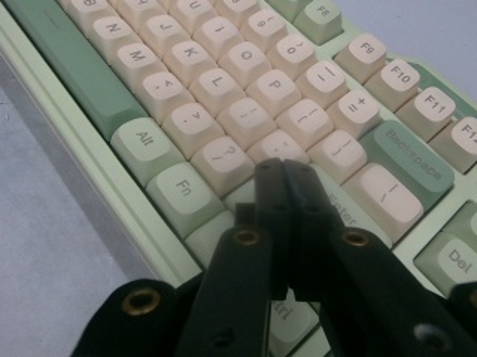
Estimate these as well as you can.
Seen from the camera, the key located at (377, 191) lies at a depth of 11.5 cm.
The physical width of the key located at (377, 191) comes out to 1.7 cm.
